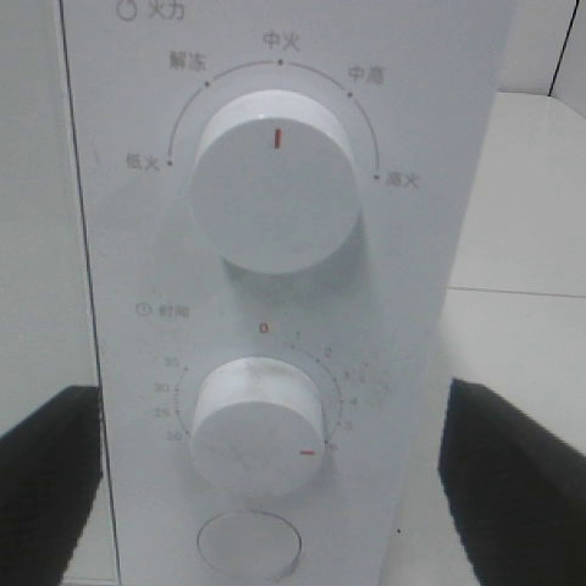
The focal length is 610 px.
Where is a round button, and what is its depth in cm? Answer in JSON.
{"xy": [249, 543], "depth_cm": 21.6}
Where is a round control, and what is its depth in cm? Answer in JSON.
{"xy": [274, 180], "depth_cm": 13.2}
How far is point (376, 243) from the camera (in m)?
0.157
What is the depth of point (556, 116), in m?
0.921
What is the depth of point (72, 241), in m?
0.160
